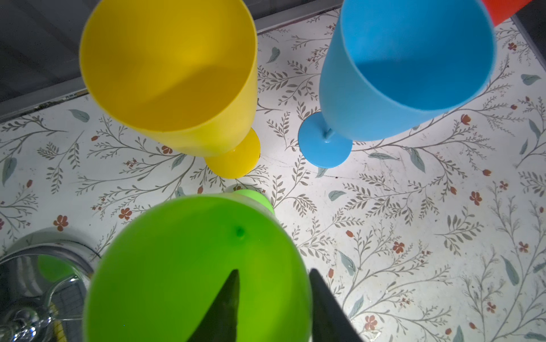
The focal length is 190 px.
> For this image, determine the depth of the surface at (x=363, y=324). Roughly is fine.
23 centimeters.
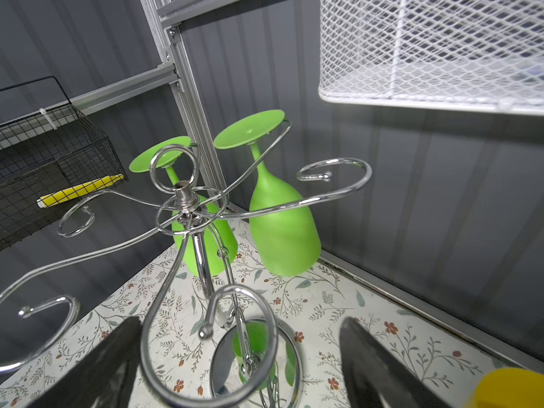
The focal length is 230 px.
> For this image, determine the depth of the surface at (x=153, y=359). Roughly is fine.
40 centimeters.
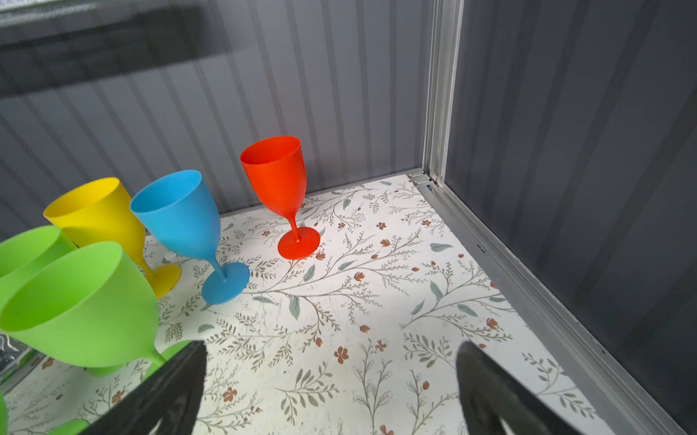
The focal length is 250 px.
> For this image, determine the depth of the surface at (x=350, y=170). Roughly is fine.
58 centimeters.
